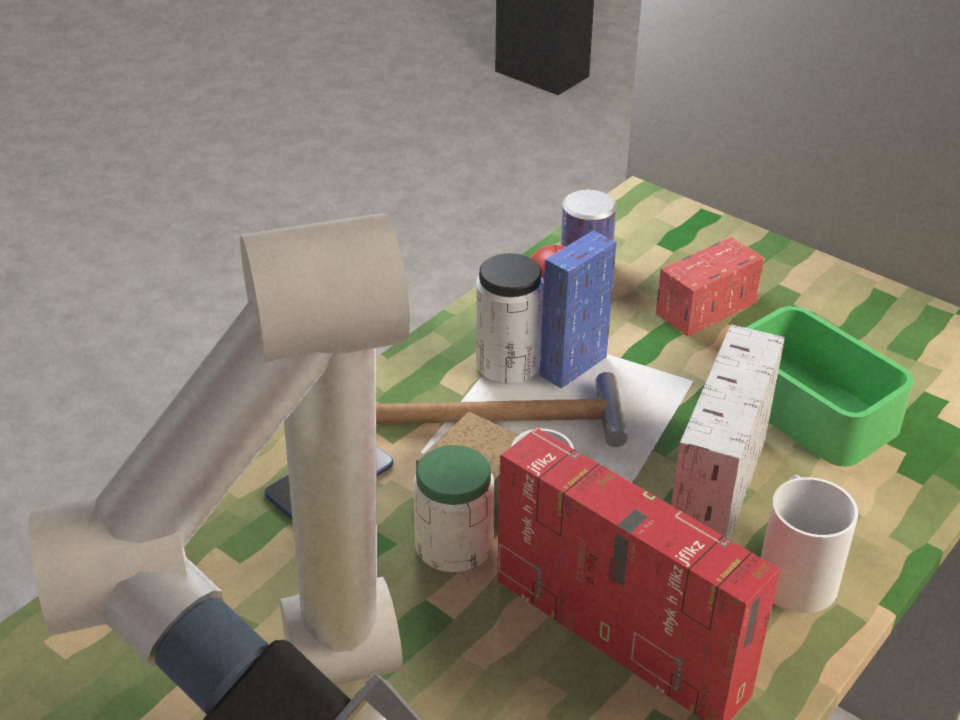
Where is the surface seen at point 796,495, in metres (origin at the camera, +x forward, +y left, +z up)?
(1.389, -0.334, -0.143)

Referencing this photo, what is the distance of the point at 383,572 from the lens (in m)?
1.423

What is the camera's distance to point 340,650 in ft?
3.629

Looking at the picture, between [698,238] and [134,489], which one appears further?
[698,238]

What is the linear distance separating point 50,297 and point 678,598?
2491 millimetres

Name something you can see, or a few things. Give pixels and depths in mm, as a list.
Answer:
- box (709, 286): 1718 mm
- jar (509, 318): 1599 mm

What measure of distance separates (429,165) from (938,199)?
225.5cm

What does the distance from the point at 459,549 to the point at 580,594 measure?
0.488 feet

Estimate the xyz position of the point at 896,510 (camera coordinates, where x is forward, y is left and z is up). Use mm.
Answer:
(1501, -475, -172)

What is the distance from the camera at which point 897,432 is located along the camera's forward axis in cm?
159.4

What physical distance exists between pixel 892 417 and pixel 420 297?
1.898 m

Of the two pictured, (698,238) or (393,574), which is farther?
(698,238)

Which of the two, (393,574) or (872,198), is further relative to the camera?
(872,198)

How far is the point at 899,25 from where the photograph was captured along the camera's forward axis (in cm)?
166.1

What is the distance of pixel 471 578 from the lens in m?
1.418

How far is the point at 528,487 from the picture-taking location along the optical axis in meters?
1.291

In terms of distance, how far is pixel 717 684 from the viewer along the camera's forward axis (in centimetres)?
123.4

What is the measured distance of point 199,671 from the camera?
815 mm
